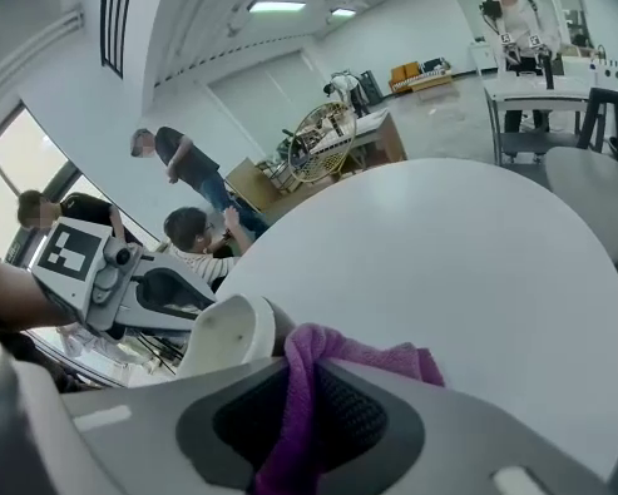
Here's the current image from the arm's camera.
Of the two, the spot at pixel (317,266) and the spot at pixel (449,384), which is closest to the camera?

The spot at pixel (449,384) is closest.

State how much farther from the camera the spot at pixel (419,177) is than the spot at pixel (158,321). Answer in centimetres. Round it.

7 centimetres, approximately.

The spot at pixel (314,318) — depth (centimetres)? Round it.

That's 19 centimetres.

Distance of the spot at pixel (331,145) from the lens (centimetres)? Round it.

139 centimetres or so.

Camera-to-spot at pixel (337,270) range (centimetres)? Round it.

It's about 21 centimetres away.

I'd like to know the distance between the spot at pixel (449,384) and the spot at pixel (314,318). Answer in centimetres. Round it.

Around 13 centimetres, point to point.

